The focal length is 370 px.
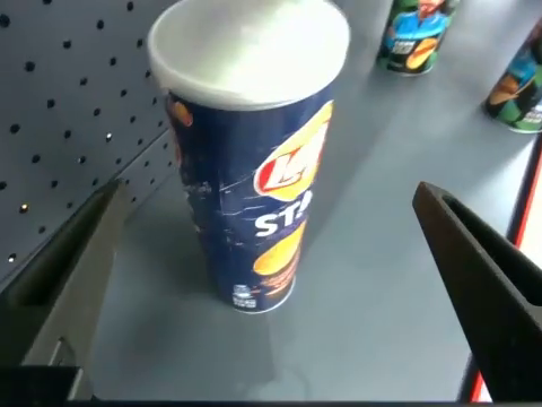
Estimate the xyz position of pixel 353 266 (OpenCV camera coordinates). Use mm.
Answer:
(67, 52, 311)

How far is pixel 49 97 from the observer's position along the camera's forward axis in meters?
0.223

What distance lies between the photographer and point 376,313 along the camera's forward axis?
0.944 ft

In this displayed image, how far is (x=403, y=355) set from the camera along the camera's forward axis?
0.884 ft

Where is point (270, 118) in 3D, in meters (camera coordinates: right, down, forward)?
(-0.001, -0.029, 0.130)

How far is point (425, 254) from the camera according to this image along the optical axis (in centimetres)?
31.8

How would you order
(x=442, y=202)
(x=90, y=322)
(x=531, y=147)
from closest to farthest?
(x=90, y=322) < (x=442, y=202) < (x=531, y=147)

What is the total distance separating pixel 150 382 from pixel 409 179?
286 millimetres

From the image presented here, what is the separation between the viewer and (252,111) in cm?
12.7

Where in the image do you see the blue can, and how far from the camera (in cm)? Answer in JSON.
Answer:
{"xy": [258, 193], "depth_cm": 16.4}

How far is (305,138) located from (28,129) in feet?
0.590

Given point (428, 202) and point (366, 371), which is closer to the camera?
point (428, 202)

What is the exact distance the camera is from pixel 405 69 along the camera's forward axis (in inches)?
17.89

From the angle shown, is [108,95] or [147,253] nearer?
[108,95]

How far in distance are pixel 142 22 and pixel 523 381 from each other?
285mm

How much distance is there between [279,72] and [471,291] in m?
0.087

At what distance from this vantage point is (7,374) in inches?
2.35

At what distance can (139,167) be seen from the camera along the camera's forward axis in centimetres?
32.0
